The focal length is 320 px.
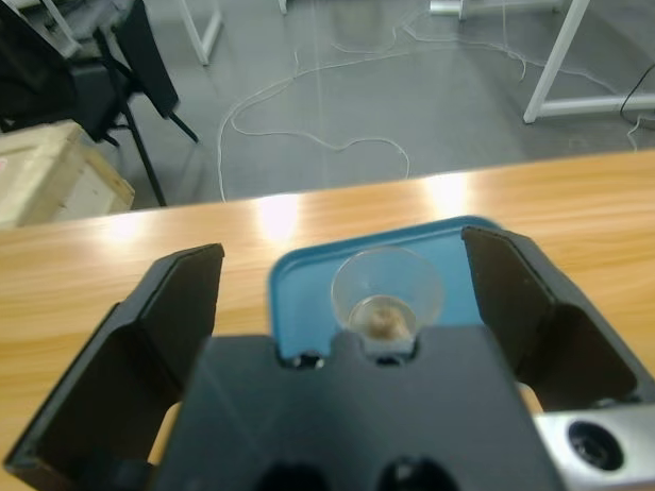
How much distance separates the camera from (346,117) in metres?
1.737

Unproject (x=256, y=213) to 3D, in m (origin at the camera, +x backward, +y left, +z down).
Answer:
(-0.378, 0.083, -0.038)

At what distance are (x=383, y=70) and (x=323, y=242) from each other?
1.960 metres

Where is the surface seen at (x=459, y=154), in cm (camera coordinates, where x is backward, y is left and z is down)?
(-147.9, -61.5, -42.0)

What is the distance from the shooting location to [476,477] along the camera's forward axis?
0.036 meters

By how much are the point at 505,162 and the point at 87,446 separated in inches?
65.06

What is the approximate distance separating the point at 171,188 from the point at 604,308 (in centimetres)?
164.9

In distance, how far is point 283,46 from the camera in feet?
7.514

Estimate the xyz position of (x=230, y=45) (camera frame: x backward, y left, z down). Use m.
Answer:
(-2.390, 0.697, -1.435)

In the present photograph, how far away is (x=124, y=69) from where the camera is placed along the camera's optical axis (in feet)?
4.029

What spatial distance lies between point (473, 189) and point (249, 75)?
2113mm

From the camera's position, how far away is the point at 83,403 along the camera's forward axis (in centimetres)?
6.1

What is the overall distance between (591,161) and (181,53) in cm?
276.5

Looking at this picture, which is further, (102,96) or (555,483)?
(102,96)

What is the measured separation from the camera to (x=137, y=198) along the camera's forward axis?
150.4 cm

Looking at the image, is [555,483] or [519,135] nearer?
[555,483]

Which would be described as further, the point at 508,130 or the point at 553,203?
the point at 508,130

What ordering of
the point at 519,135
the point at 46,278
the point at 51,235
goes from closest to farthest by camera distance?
the point at 46,278 → the point at 51,235 → the point at 519,135

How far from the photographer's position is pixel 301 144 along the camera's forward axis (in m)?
1.645

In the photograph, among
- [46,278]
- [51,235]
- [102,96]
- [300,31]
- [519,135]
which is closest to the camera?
[46,278]

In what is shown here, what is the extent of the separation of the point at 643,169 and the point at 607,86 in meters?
1.896

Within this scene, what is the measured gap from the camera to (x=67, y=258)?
0.374 metres

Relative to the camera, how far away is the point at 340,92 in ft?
6.160
